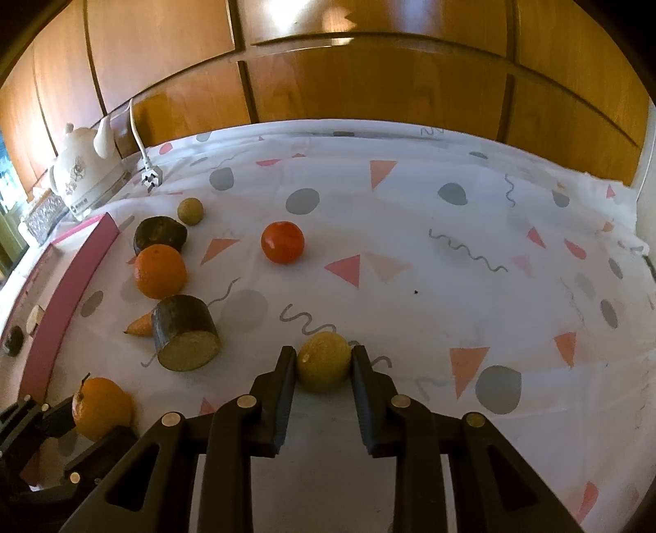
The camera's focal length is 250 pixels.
To push the orange at (160, 272) closer to the tomato at (283, 243), which way in the camera image should the gripper shove it, right or left?
=> Right
Suppose the cut dark chunk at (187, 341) leans over sideways onto the small round yellow-brown fruit at (324, 358). Which side of the cut dark chunk should be propped, left or right, camera's view?
=> Right
Project the centers of the cut dark chunk and the small round yellow-brown fruit at (324, 358) onto the image's horizontal axis. Which end of the resulting interval, left or right, comes from the cut dark chunk?
=> Left
From the camera's view, can you rule out the tomato at (283, 243) being to the left of the orange at (160, 272)?
=> Yes
Would the lens need a shorter focus distance for the tomato at (283, 243) than for the cut dark chunk?
=> No
Were the two exactly the same model, which would appear tinier in this gripper's view, the cut dark chunk or the tomato at (283, 243)?
=> The tomato
